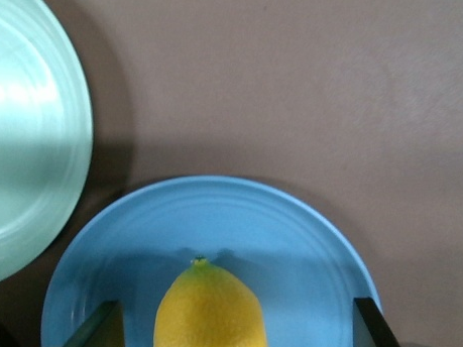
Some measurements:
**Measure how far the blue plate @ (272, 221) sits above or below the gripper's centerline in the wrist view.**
About 0.7 inches up.

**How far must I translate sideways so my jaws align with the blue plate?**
Should be 0.6 inches to the right.

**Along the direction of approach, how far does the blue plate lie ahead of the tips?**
2.5 inches in the pointing direction.

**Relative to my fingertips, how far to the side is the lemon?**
0.5 inches to the left to line up with the lemon.

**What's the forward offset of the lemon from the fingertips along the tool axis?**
Around 0.6 inches to go.

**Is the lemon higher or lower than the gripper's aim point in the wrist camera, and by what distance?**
Roughly 0.9 inches down.

